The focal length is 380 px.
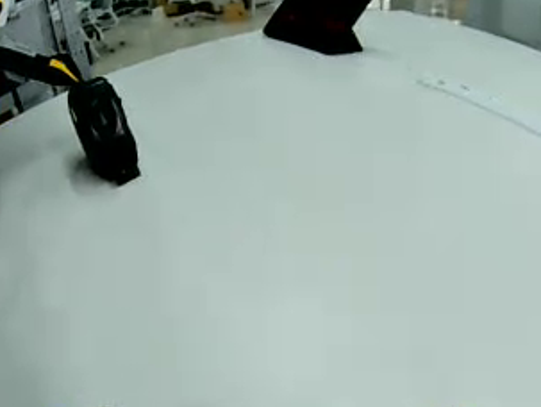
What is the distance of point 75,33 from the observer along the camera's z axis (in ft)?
3.555

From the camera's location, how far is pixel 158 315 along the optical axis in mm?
215

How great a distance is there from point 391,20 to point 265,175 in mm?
701

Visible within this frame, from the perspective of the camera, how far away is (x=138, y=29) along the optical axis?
4068 millimetres

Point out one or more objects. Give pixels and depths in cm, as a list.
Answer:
- tape measure [104,131]: 32.3 cm

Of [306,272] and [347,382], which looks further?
[306,272]

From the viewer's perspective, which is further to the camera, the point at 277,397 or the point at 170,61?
the point at 170,61

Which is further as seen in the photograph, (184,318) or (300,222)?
(300,222)

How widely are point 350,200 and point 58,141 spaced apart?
38.1cm

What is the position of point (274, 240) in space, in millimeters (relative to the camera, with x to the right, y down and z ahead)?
(2, 25, 259)

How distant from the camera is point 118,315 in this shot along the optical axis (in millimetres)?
217

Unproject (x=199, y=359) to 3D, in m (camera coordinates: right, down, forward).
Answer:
(-0.039, 0.084, 0.190)

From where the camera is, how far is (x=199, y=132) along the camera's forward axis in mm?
391

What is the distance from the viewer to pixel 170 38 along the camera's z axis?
138.13 inches

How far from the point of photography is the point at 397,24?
2.511 feet

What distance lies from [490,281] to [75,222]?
324 millimetres

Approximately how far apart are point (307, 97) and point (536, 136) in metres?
0.278

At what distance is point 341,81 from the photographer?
0.480 meters
